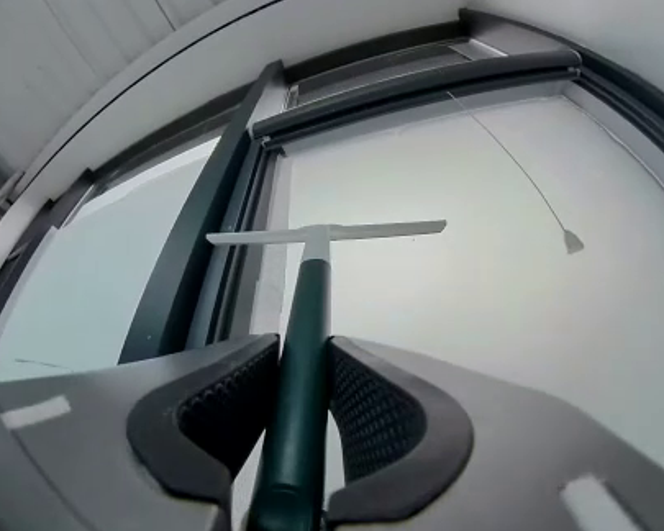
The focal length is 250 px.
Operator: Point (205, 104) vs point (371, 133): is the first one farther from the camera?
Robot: Yes
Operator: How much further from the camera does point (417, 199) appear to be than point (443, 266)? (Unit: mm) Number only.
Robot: 70
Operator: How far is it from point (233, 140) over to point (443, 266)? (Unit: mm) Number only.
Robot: 490
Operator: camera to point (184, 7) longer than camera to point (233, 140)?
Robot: Yes
